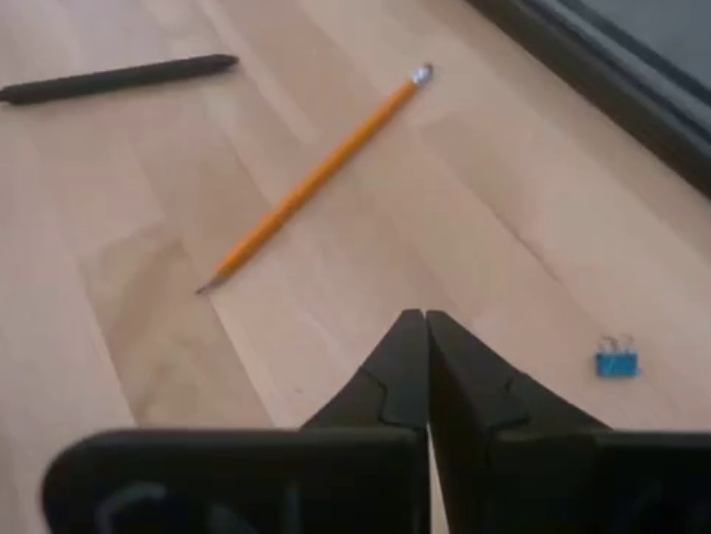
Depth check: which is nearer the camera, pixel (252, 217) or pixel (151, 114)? pixel (252, 217)
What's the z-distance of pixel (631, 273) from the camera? 21.9 cm
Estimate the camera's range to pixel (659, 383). 19.4 cm
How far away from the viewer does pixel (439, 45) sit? 30.8 cm
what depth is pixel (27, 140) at 28.1 cm
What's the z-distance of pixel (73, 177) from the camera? 26.5 cm
